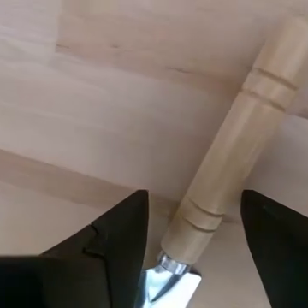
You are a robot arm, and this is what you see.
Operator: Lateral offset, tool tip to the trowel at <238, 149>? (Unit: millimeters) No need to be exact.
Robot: right by 14 millimetres
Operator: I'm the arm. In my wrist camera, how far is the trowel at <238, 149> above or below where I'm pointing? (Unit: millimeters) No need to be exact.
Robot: up by 24 millimetres
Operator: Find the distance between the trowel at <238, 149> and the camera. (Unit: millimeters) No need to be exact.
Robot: 98 millimetres
